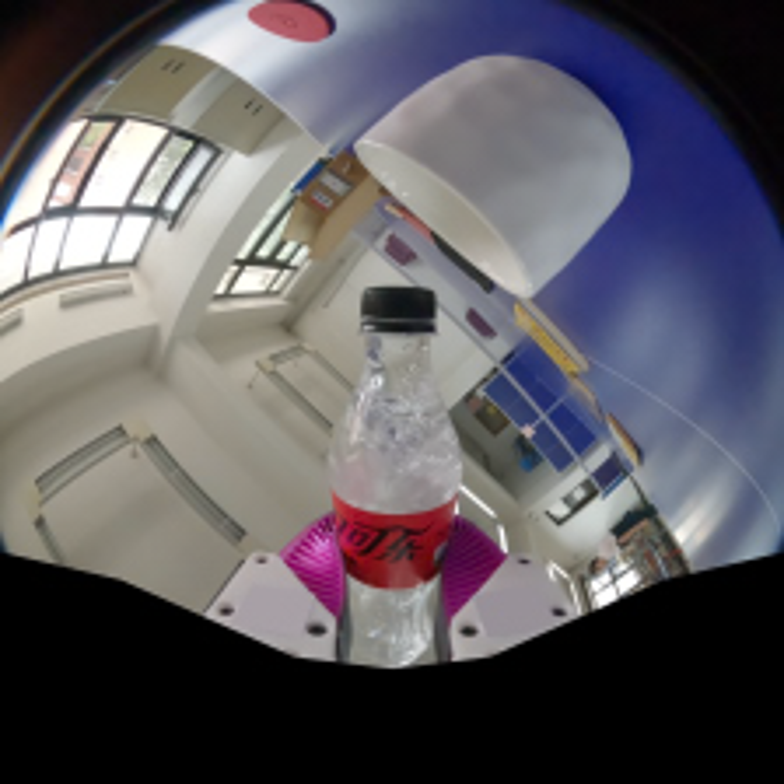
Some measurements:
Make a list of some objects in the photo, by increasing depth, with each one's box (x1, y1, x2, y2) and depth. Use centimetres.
- cardboard box: [284, 150, 382, 259], 52.7 cm
- yellow object: [514, 304, 584, 374], 59.6 cm

